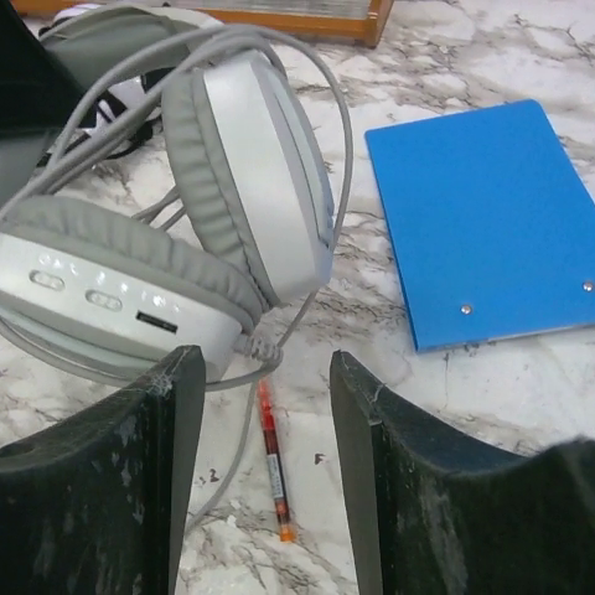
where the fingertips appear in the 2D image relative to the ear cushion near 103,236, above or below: below
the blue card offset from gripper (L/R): 7.3 inches to the right
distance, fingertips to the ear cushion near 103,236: 2.9 inches
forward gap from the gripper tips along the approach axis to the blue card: 7.5 inches
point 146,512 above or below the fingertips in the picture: below
